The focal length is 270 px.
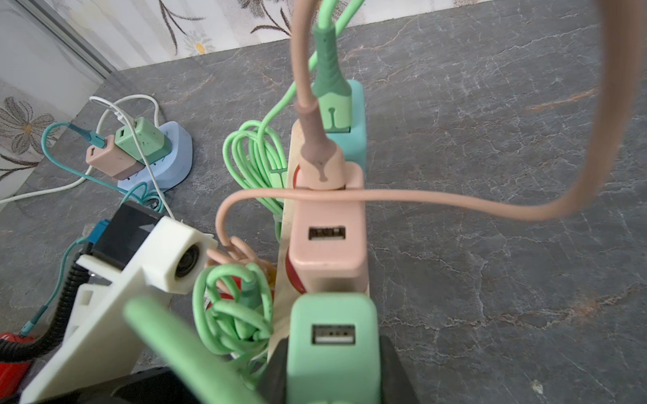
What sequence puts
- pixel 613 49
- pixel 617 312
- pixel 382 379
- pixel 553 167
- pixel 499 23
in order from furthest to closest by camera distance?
pixel 499 23
pixel 553 167
pixel 617 312
pixel 382 379
pixel 613 49

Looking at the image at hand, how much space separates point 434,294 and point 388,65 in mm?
268

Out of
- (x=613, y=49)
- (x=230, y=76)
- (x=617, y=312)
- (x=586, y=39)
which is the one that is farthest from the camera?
(x=230, y=76)

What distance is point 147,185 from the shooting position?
35.2cm

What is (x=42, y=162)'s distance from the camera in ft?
1.876

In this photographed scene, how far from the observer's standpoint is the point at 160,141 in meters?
0.352

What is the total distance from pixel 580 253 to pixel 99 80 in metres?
0.947

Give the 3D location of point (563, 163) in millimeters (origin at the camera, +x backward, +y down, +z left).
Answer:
(-221, -29, -198)

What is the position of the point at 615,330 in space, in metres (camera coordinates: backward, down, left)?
(-0.165, 0.075, -0.181)

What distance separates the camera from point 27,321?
35.9cm

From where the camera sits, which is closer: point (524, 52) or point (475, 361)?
point (475, 361)

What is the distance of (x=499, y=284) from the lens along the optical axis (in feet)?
0.651

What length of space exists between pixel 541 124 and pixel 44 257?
2.112 feet

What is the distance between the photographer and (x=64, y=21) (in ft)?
1.995

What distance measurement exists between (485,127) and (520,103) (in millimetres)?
40

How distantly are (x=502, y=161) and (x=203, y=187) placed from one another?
0.338m

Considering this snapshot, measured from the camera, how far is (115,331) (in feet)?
0.412

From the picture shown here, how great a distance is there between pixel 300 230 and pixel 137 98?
0.631 m

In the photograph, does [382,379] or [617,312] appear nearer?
[382,379]

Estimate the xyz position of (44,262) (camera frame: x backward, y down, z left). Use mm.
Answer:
(-406, 82, 402)

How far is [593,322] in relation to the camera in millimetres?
171

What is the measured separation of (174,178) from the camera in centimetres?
36.8

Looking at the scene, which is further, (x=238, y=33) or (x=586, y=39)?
(x=238, y=33)
